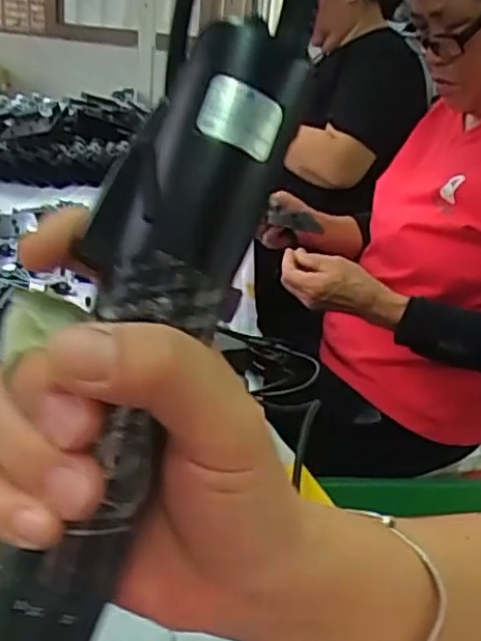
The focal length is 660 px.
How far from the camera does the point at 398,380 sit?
88.7cm

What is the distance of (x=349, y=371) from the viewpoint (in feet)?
2.925

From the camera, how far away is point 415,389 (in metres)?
0.886

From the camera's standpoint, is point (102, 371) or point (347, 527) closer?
point (102, 371)

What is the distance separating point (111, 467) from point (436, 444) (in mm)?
771

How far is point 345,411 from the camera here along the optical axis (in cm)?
87.5

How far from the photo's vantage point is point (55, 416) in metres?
0.171

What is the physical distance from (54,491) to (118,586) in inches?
2.06

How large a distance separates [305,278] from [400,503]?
1.202 feet

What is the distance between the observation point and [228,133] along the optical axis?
178 millimetres

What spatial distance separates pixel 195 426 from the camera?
170mm

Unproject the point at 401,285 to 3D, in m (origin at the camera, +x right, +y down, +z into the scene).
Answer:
(0.213, -0.045, 0.871)

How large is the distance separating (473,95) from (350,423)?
0.431m

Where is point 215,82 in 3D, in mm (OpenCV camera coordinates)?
(-7, -63, 177)

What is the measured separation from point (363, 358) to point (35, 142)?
2.880 feet

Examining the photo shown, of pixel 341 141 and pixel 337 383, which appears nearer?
pixel 337 383

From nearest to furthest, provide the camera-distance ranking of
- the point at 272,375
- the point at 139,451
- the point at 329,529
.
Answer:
the point at 139,451 → the point at 329,529 → the point at 272,375

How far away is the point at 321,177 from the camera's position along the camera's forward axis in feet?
4.611

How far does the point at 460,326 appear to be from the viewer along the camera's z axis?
73.9cm

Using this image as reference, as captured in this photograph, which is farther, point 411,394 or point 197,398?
point 411,394

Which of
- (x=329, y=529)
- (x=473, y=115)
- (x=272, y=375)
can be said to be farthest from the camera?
(x=473, y=115)

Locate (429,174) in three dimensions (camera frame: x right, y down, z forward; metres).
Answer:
(0.247, -0.189, 0.865)
